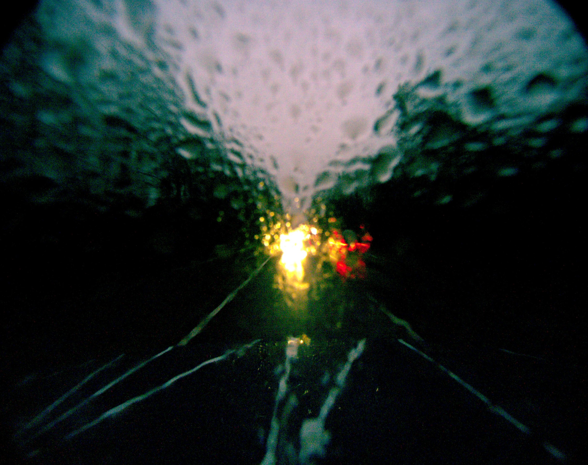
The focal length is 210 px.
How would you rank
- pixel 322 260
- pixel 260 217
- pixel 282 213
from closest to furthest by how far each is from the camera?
pixel 322 260
pixel 260 217
pixel 282 213

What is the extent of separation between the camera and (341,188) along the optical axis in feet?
217

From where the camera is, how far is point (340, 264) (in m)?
11.0

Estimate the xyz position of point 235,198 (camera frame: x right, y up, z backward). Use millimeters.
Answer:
(-11388, 6889, -39453)

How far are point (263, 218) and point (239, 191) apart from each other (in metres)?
18.7

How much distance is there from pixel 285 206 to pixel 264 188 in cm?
1254

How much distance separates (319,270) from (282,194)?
194 feet

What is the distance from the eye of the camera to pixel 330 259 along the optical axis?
1259cm

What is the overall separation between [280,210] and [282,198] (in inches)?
363

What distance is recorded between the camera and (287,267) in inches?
385

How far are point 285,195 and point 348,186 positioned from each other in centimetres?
2396

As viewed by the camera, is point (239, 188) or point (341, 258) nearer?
point (341, 258)

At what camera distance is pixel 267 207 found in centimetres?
6631

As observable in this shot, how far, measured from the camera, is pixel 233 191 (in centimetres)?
3976

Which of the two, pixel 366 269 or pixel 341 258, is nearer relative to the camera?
pixel 366 269

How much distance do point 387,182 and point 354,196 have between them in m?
20.8

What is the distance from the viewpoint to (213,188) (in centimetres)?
2149

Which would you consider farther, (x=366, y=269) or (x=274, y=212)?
(x=274, y=212)

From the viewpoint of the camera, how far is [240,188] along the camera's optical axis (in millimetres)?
39486

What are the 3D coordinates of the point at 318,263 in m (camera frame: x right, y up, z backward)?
(1.25, -1.54, -11.23)

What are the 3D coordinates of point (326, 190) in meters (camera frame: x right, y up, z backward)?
(11.59, 16.57, -76.68)

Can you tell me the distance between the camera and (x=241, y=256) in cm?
1558

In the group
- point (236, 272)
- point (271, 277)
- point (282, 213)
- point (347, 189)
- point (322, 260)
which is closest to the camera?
point (271, 277)
